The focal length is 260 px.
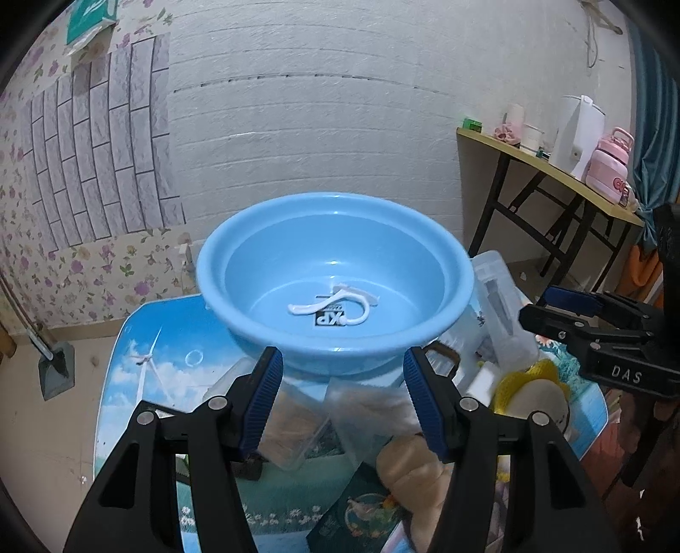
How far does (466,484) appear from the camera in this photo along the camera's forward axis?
0.04 metres

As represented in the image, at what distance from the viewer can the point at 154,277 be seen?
75.1 cm

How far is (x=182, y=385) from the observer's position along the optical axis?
20.6 centimetres

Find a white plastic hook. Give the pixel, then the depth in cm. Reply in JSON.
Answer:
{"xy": [366, 308], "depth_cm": 29.4}

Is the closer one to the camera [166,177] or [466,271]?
[466,271]

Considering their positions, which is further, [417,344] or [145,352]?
[145,352]

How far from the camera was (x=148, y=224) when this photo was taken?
0.63 metres

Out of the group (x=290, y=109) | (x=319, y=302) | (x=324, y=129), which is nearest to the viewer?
(x=319, y=302)

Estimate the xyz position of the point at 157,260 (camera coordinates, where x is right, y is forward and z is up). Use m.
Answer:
(-0.622, 0.717, 0.081)

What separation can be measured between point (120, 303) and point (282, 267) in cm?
90.9

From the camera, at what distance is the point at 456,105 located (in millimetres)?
657

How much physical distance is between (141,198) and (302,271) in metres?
0.64

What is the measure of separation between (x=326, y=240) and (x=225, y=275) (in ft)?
0.51

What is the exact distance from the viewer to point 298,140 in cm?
63.6

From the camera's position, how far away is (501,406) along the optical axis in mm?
160

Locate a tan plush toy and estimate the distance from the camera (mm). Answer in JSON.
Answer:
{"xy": [408, 464], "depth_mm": 134}

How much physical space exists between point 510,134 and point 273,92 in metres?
0.72

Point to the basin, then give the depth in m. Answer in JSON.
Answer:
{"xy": [340, 272], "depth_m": 0.346}

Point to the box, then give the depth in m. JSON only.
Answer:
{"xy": [497, 315], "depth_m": 0.200}

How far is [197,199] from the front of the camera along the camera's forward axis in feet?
2.12

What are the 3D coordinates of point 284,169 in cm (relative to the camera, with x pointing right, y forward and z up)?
(-16.2, 68.2, 32.7)
